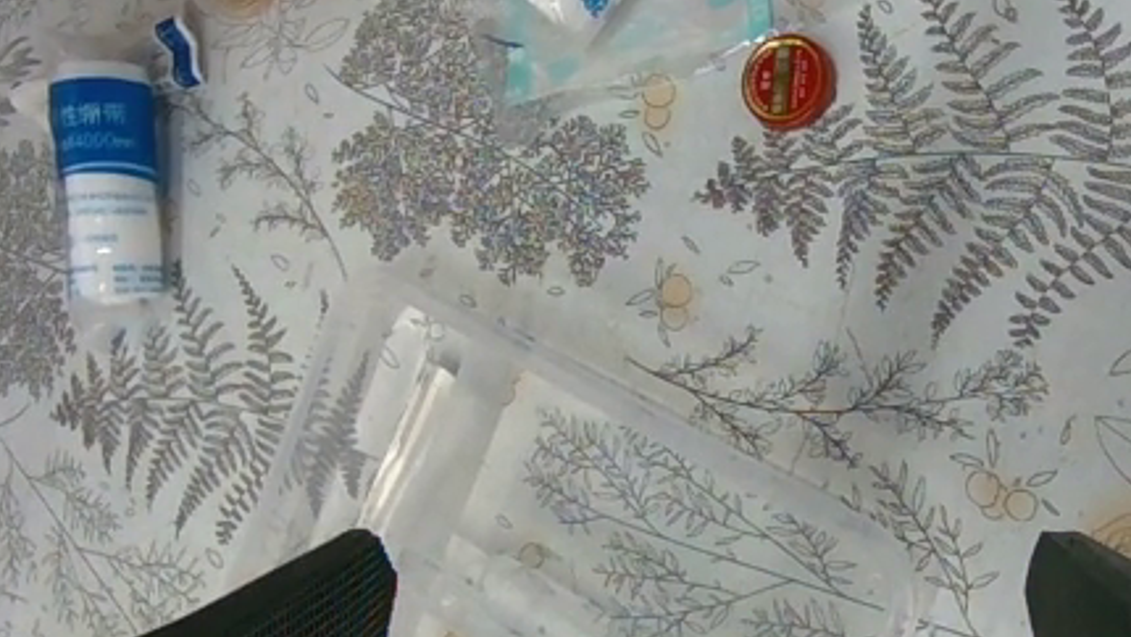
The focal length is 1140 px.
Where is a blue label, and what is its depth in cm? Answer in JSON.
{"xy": [96, 109], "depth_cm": 39.2}
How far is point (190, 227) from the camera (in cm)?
41.7
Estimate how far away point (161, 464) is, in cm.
42.1
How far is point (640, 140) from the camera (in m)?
0.342
